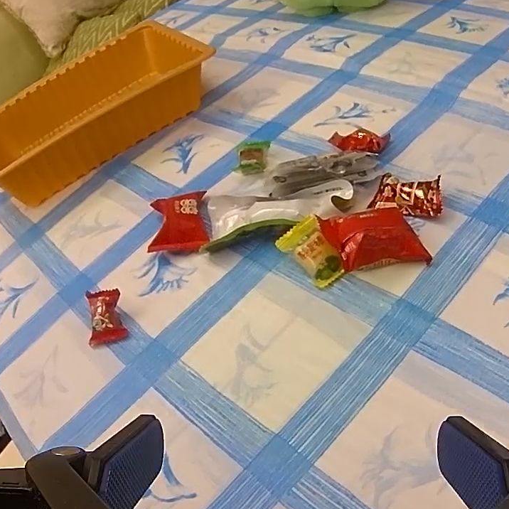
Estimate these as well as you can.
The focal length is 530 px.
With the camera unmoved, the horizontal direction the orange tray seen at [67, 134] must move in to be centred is right.
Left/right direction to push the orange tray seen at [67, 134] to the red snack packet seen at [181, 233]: right.
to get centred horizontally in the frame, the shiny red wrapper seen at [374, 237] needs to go left.
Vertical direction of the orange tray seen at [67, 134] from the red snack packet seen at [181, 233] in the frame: up
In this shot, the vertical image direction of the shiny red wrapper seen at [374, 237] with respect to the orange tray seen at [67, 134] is down.
